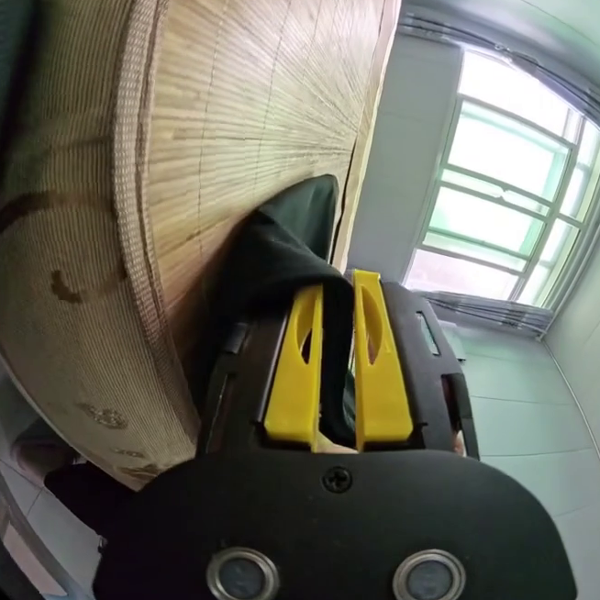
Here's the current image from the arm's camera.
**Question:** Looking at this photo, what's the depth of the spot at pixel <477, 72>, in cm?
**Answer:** 190.7 centimetres

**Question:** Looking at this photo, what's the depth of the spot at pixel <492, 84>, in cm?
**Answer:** 192.5 centimetres

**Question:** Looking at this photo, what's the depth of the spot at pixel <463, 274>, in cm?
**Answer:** 341.2 centimetres

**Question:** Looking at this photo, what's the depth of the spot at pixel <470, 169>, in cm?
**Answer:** 261.3 centimetres

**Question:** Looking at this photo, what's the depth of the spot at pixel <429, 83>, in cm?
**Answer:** 217.2 centimetres

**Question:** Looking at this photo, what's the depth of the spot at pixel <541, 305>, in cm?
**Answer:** 313.3 centimetres

